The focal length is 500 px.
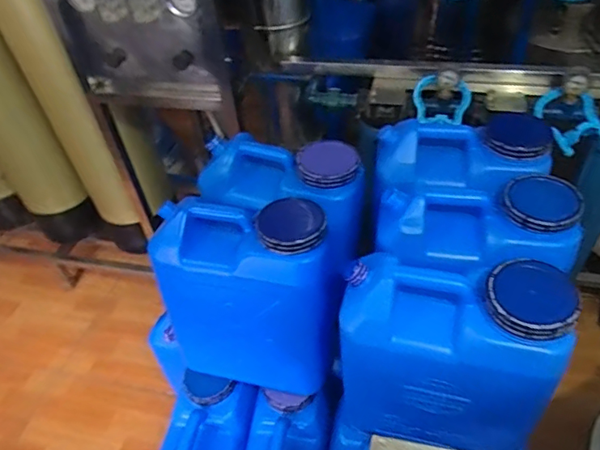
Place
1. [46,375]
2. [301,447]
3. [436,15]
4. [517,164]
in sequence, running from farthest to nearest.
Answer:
1. [436,15]
2. [46,375]
3. [301,447]
4. [517,164]

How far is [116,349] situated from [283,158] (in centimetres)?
122.0

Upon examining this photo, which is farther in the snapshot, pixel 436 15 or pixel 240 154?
pixel 436 15

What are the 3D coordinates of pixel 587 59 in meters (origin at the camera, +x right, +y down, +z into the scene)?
(0.812, -0.468, 1.400)

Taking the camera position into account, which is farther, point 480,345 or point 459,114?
point 459,114

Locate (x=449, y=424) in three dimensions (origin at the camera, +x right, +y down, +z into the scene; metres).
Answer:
(0.264, 0.351, 0.873)

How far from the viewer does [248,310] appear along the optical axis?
917 millimetres

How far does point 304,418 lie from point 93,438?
880 millimetres

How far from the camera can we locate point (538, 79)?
1.113 metres

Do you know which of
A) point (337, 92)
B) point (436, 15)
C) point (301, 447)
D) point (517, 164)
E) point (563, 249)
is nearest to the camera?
point (563, 249)

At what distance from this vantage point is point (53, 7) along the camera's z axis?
1137 millimetres

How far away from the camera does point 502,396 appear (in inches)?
30.15

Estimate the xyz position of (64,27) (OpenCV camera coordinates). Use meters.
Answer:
(-0.540, -0.453, 1.136)

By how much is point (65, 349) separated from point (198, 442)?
1.002 m

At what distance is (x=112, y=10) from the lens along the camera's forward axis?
103.7 cm

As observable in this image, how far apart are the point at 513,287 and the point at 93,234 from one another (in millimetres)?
1771

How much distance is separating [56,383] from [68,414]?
14.0cm

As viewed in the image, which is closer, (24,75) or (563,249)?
(563,249)

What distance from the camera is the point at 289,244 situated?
0.814m

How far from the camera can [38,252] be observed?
6.933 feet

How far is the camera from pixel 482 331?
0.686 meters

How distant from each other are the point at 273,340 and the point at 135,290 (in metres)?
1.160

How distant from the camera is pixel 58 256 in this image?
2.045 m
